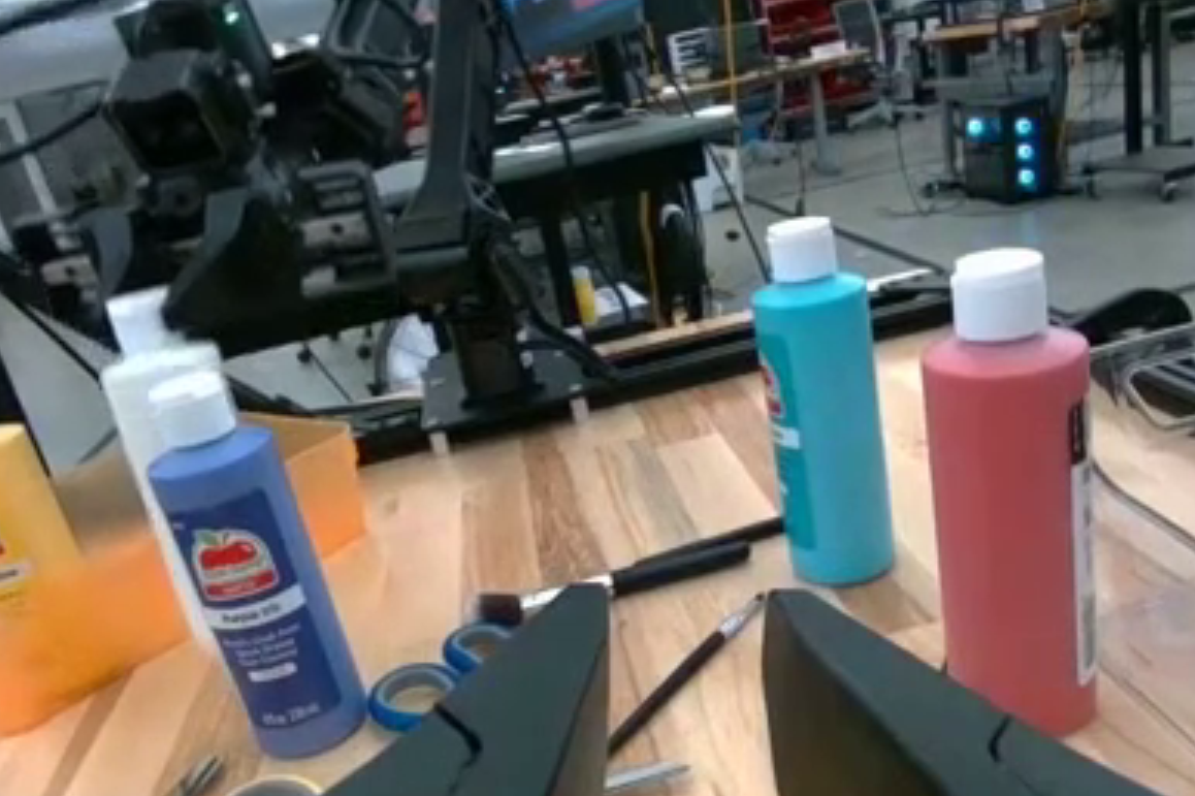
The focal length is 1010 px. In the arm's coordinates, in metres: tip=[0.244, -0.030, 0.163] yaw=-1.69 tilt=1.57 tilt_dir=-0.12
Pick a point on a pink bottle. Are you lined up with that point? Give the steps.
Pink bottle: pixel (1010, 363)
Where the gripper would land if lowered vertically: below the picture
Gap right in the picture ≈ 0.106 m
Gap up in the picture ≈ 0.193 m
Picture right, in the arm's axes = (cos(yaw), sin(yaw)) = (cos(-1.69), sin(-1.69)) = (-0.119, -0.993)
Picture up, in the arm's axes = (-sin(yaw), cos(yaw)) = (0.993, -0.119)
Move = gap right × picture right + gap up × picture up = 0.106 × (-0.119, -0.993) + 0.193 × (0.993, -0.119) = (0.179, -0.128) m
New position = tip + move = (0.244, -0.030) + (0.179, -0.128) = (0.423, -0.158) m
Length of the move = √(0.179² + (-0.128)²) = 0.220 m
Lined up (within 0.02 m)? 0.220 ≥ 0.02, so no
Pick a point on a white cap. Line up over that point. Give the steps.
White cap: pixel (998, 277)
Where the gripper would land if lowered vertically: below the picture
Gap right in the picture ≈ 0.108 m
Gap up in the picture ≈ 0.202 m
Picture right, in the arm's axes = (cos(yaw), sin(yaw)) = (cos(-1.69), sin(-1.69)) = (-0.119, -0.993)
Picture up, in the arm's axes = (-sin(yaw), cos(yaw)) = (0.993, -0.119)
Move = gap right × picture right + gap up × picture up = 0.108 × (-0.119, -0.993) + 0.202 × (0.993, -0.119) = (0.188, -0.131) m
New position = tip + move = (0.244, -0.030) + (0.188, -0.131) = (0.432, -0.161) m
Length of the move = √(0.188² + (-0.131)²) = 0.229 m
Lined up already (within 0.02 m)? 0.229 ≥ 0.02, so no
